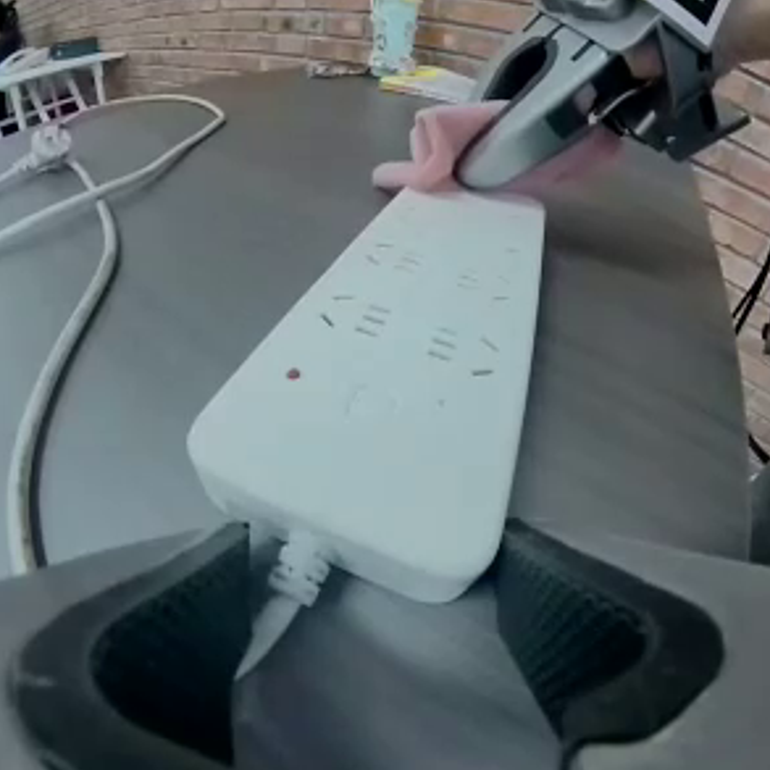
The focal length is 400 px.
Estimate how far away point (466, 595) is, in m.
0.10
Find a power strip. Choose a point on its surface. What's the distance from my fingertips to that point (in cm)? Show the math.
Where the fingertips would meet: pixel (402, 516), depth: about 11.0 cm
Power strip: pixel (385, 363), depth: about 12.2 cm
Forward = object depth - fingertip depth = 12.2 - 11.0 = 1.2 cm
Right of the fingertips: about -0.5 cm
Down from the fingertips: about -4.4 cm
Straight-line distance = sqrt(forward^2 + right^2 + down^2) = sqrt(1.2^2 + (-0.5)^2 + (-4.4)^2) = 4.6 cm
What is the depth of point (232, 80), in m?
0.64
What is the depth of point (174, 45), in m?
1.18
